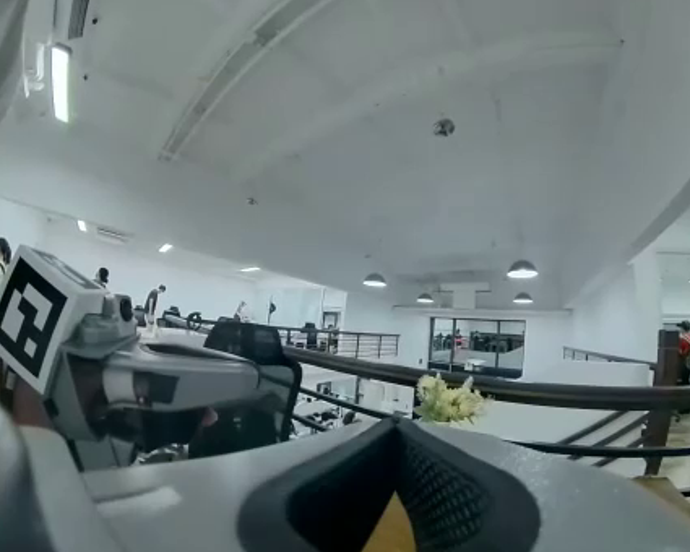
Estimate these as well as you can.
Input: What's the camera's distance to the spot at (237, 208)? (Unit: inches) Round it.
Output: 165 in.
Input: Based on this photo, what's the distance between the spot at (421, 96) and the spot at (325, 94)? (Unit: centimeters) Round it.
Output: 101 cm.
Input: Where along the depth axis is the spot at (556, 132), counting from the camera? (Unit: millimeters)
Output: 1938 mm.
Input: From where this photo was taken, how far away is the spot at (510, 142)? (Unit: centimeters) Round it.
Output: 231 cm.
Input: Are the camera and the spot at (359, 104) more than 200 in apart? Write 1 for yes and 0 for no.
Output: 0
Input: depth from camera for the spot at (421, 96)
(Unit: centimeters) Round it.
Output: 219 cm.
